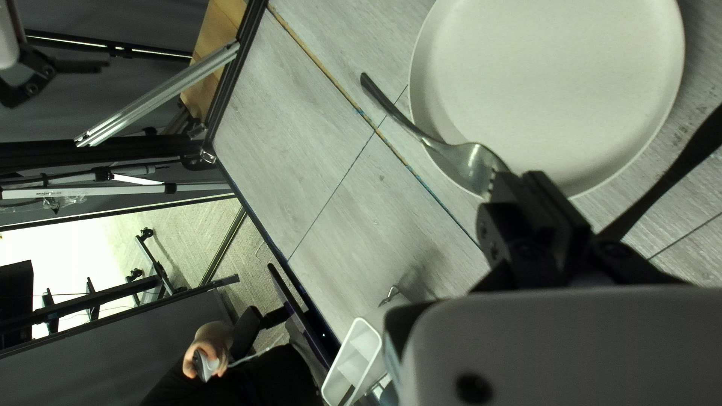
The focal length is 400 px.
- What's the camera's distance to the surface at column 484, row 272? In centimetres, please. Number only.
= 47
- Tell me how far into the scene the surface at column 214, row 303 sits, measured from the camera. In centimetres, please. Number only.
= 245
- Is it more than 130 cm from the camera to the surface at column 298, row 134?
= no
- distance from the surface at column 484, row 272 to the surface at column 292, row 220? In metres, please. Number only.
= 0.34
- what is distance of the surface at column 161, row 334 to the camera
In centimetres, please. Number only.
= 220
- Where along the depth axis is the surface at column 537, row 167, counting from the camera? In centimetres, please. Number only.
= 41
